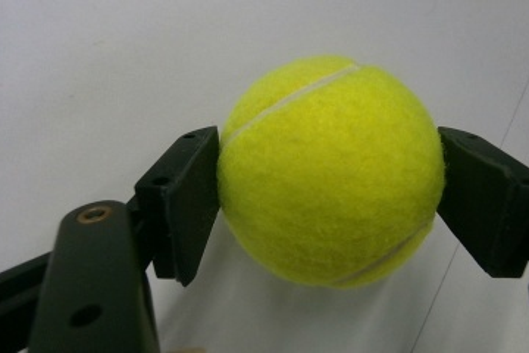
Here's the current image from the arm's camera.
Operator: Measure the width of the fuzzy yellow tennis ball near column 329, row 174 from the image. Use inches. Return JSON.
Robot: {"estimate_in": 2.5}
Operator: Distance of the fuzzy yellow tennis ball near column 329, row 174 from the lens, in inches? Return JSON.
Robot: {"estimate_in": 2.9}
